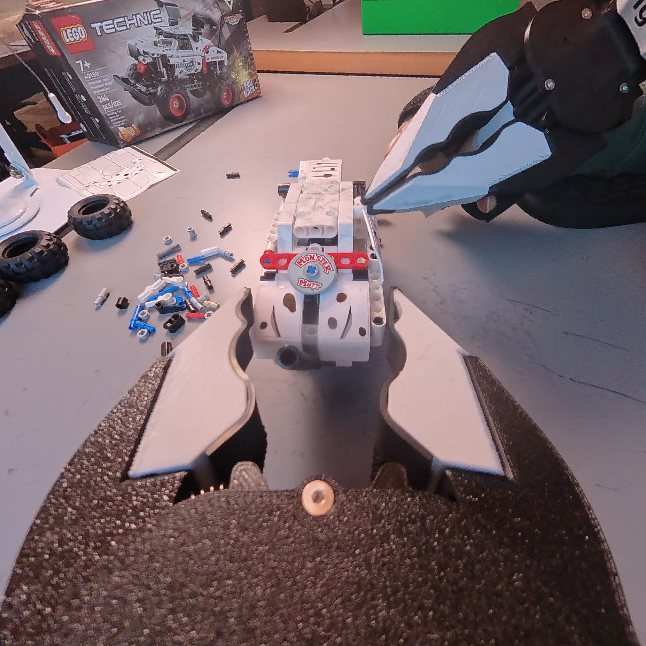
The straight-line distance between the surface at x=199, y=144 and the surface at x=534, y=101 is 42.5 cm.
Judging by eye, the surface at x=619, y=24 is 14.4 cm from the camera.
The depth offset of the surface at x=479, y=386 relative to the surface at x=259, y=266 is -17.9 cm.
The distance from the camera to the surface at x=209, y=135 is 43.2 cm.
